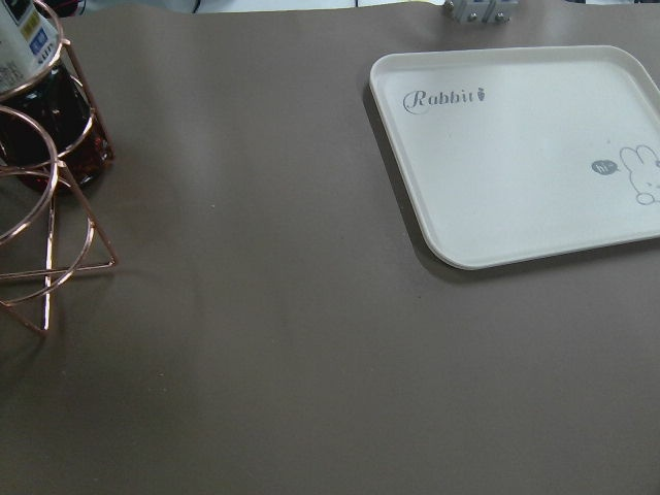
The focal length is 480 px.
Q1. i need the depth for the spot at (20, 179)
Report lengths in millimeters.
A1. 334

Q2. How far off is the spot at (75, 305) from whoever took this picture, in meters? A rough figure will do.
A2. 0.32

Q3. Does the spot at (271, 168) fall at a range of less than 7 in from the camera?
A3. No.

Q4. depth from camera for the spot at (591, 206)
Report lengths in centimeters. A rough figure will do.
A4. 42

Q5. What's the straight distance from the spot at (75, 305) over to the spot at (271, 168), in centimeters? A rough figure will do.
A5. 17

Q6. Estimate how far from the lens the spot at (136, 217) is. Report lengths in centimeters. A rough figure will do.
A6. 35

